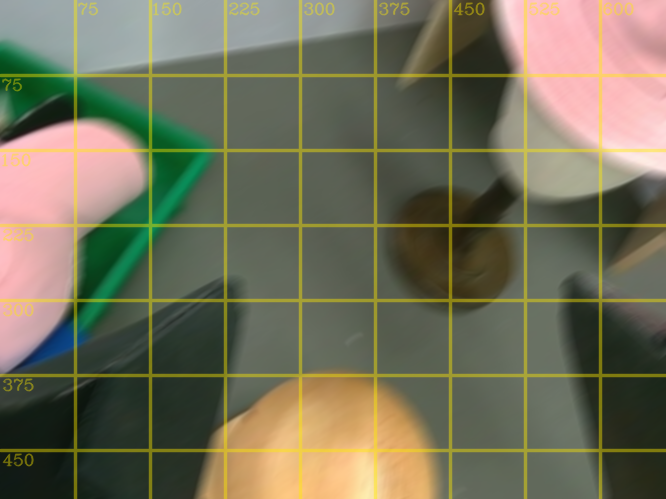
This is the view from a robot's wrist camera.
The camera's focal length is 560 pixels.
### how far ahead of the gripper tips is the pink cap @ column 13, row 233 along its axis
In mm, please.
141 millimetres more.

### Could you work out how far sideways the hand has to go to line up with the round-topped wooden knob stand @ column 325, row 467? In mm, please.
38 millimetres to the left.

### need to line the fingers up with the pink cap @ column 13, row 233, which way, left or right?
The pink cap @ column 13, row 233? left.

